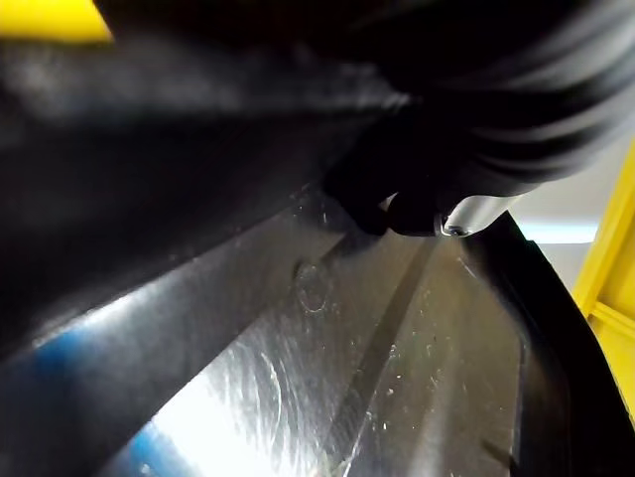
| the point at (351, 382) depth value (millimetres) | 82 |
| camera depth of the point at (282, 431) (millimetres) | 66 |
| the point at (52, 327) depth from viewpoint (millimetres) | 45 |
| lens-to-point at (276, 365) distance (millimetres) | 69 |
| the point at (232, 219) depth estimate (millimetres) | 69 |
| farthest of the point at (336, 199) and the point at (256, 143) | point at (336, 199) |
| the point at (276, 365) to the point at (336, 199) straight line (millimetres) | 66 |
